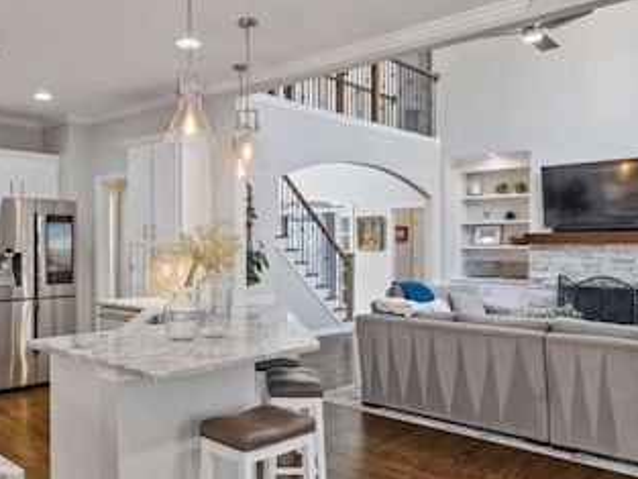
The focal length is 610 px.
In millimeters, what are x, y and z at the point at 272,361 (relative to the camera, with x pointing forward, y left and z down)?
(3523, 287, 701)

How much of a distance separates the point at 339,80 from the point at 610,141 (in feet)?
11.7

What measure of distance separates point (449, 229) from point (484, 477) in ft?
21.0

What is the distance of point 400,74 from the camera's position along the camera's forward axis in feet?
33.4

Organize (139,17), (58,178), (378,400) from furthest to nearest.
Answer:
1. (58,178)
2. (378,400)
3. (139,17)

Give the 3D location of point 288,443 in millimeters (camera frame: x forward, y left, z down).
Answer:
(2639, 145, 872)

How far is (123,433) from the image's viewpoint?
8.28ft

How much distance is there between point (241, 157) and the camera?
155 inches

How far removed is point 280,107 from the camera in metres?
7.41

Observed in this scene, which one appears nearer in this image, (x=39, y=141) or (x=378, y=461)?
(x=378, y=461)

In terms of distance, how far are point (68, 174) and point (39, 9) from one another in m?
3.15

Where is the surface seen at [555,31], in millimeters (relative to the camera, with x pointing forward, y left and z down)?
(9176, -3213, -2912)

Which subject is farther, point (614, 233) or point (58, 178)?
point (614, 233)

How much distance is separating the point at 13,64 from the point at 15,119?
2094 mm

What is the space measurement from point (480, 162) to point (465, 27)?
637 centimetres

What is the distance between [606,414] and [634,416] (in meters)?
0.15

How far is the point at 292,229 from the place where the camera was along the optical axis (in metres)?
8.91

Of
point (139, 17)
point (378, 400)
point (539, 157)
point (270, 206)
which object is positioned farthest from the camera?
point (539, 157)

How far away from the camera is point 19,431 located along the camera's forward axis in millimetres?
4304

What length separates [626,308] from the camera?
8206 millimetres

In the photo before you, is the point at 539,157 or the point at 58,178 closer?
the point at 58,178

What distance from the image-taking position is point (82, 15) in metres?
3.48

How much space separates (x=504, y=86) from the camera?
948cm
